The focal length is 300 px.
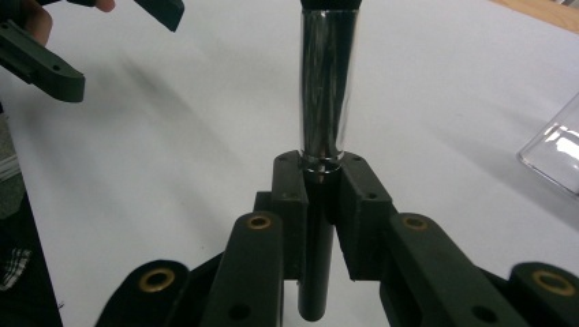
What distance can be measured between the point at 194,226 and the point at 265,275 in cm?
16.1

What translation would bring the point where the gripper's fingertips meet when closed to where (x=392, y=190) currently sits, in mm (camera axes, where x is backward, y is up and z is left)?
(-100, -13, -65)

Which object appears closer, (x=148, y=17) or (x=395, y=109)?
(x=395, y=109)

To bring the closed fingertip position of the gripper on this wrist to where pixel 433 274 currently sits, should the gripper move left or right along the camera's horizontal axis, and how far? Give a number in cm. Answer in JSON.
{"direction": "right", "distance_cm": 1.8}

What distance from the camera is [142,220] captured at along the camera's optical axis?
20.8 centimetres

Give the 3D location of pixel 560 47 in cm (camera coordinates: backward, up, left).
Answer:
(-29.6, 11.7, -27.2)

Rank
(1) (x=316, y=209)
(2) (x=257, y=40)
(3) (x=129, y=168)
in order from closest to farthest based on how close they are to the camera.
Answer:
(1) (x=316, y=209) → (3) (x=129, y=168) → (2) (x=257, y=40)

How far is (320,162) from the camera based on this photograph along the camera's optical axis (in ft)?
0.307

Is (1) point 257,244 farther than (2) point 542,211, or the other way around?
(2) point 542,211

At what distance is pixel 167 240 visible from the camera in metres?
0.199

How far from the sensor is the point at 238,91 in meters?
0.279

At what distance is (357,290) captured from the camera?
0.574 ft

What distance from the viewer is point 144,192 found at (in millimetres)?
221

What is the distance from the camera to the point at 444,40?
31.1 centimetres

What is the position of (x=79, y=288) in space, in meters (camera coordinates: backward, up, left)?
(-0.183, -0.078, 0.130)

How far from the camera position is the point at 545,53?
29.1 cm

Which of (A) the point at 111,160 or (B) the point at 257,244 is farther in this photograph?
(A) the point at 111,160

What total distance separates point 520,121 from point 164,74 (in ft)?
1.075

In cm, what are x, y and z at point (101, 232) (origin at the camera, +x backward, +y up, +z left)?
(-20.4, -4.8, 12.9)

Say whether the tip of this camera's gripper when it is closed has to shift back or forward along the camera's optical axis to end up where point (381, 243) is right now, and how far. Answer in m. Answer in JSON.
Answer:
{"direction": "back", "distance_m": 0.035}

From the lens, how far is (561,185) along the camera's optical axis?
0.672 ft

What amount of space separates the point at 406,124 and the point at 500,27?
189mm

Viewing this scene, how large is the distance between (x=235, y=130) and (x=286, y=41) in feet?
0.434

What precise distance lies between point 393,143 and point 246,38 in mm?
202

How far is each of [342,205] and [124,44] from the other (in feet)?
1.140

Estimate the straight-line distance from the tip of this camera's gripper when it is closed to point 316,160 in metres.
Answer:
0.020

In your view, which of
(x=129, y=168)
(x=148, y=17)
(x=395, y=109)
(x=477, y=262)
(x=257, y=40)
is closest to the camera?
(x=477, y=262)
